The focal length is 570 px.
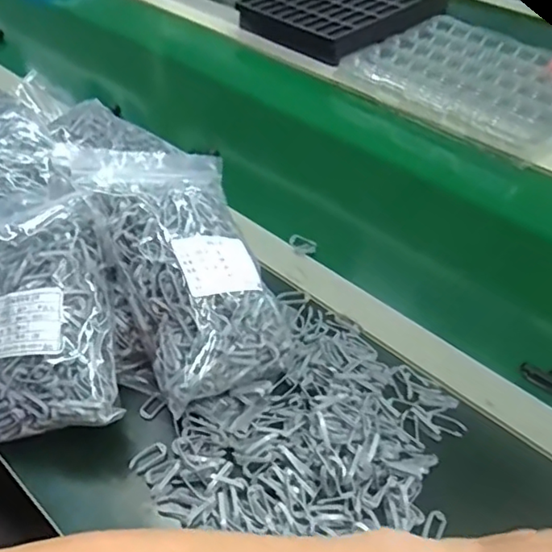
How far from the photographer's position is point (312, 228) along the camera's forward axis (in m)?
1.217

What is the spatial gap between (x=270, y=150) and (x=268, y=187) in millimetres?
79

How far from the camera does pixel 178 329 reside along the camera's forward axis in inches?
16.52

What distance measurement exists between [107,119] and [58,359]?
329mm

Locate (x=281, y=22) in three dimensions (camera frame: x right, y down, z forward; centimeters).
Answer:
(0.5, -37.9, 90.0)

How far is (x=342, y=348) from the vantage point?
49.8 centimetres

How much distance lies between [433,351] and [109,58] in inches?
39.36

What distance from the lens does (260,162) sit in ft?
3.993

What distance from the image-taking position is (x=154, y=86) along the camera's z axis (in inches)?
48.10

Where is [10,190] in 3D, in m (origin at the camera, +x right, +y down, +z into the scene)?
(-0.251, -0.081, 0.527)

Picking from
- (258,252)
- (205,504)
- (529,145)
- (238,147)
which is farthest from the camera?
(238,147)

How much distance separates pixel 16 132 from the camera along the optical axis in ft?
1.897

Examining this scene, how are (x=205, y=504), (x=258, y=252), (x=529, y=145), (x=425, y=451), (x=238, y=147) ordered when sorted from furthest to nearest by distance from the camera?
(x=238, y=147) → (x=529, y=145) → (x=258, y=252) → (x=425, y=451) → (x=205, y=504)

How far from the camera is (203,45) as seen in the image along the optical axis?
1120 mm

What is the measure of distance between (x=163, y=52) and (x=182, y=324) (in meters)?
0.903

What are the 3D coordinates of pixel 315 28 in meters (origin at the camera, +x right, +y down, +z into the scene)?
(0.054, -0.357, 0.874)

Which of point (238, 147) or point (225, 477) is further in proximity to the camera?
point (238, 147)

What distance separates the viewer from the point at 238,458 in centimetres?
42.4

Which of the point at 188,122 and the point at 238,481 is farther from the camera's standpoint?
the point at 188,122

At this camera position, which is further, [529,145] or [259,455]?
[529,145]

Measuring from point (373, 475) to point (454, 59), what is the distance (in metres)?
0.649

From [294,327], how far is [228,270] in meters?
0.105

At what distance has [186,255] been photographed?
426 mm
